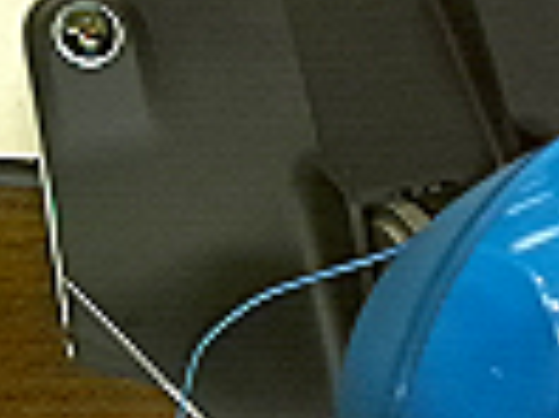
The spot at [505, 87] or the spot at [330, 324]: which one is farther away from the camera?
spot at [505, 87]
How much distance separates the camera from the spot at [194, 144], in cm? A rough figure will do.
42
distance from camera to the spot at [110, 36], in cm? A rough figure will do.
42
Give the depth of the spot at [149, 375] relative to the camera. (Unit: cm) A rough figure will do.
37
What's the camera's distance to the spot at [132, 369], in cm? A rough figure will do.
37
